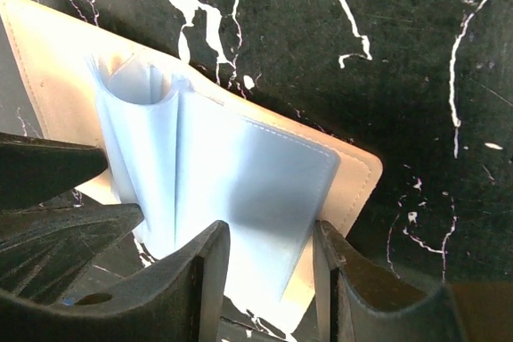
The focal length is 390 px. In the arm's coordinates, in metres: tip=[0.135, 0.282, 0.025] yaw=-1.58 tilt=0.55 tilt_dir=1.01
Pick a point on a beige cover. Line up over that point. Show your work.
Beige cover: at (52, 39)
Spot straight below the gripper: (277, 218)
Error right in the image ≈ -0.103 m
Error up in the image ≈ 0.058 m
Image right, in the arm's axes = (cos(yaw), sin(yaw)) = (cos(-1.58), sin(-1.58)) = (-0.009, -1.000)
Image up, in the arm's axes = (-sin(yaw), cos(yaw)) = (1.000, -0.009)
Move = error right · image right + error up · image up = -0.103 · (-0.009, -1.000) + 0.058 · (1.000, -0.009) = (0.059, 0.102) m
Target = tip + move = (0.135, 0.282) + (0.059, 0.102) = (0.194, 0.384) m
Length of the move = √(0.059² + 0.102²) = 0.118 m
Already lined up (within 0.02 m)? 0.118 ≥ 0.02, so no
